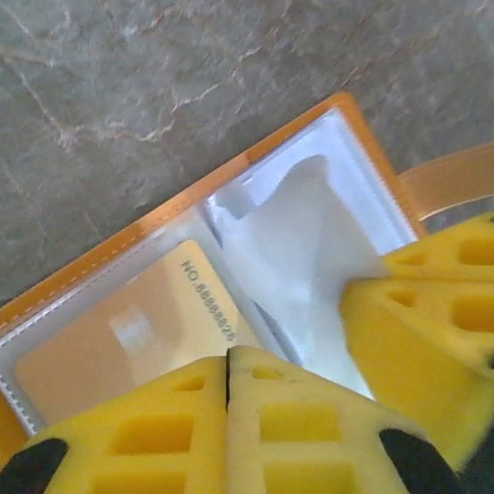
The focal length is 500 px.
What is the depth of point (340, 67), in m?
0.196
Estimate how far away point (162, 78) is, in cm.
14.9
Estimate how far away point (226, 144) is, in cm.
15.7
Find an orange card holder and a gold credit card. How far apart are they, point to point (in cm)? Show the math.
Orange card holder: pixel (1, 418), depth ≈ 10.7 cm
Gold credit card: pixel (173, 316), depth ≈ 13.3 cm
Offset in the image plane ≈ 3.8 cm
Depth offset = 13.3 - 10.7 = 2.6 cm
Straight-line distance = √(offset in the image plane² + depth offset²) = √(3.8² + 2.6²) = 4.6 cm
